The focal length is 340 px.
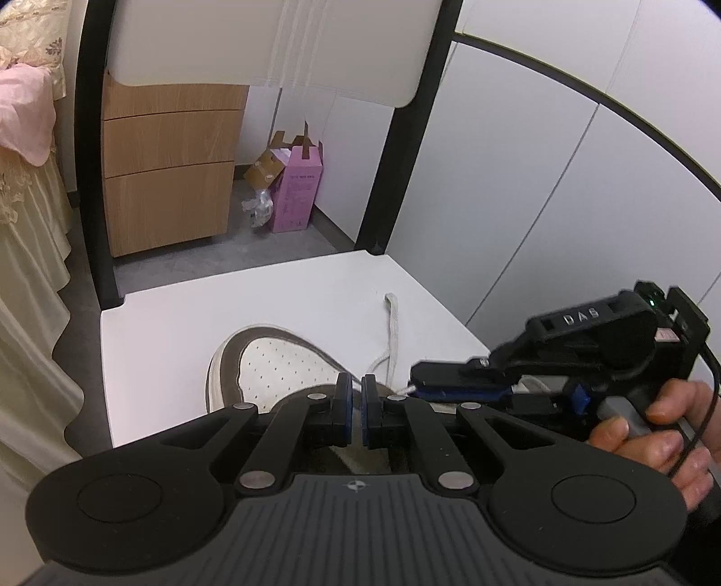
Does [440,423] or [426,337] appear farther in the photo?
[426,337]

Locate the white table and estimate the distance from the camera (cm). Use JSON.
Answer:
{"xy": [225, 316], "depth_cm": 28.1}

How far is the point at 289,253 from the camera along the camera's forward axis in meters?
1.031

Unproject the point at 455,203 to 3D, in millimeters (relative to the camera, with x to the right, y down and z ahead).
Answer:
(226, -221, 716)

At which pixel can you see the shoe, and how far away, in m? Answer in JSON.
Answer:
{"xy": [275, 370], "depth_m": 0.186}

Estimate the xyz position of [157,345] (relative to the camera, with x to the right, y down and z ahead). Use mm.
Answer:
(-159, 35, 235)

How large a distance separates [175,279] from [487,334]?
79.4cm

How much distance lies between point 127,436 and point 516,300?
691 millimetres

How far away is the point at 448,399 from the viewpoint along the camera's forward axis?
0.579 ft

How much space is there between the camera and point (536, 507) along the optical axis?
0.047m

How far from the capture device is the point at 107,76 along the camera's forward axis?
149 mm

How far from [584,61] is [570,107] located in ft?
0.356

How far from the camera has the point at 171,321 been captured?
25.7 cm

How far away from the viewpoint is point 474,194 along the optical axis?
670 mm

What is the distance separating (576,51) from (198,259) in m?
1.050

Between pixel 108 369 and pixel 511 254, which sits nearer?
pixel 108 369

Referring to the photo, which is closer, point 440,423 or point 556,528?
point 556,528

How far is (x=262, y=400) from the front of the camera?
16.6 centimetres

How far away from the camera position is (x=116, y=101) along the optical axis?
476mm
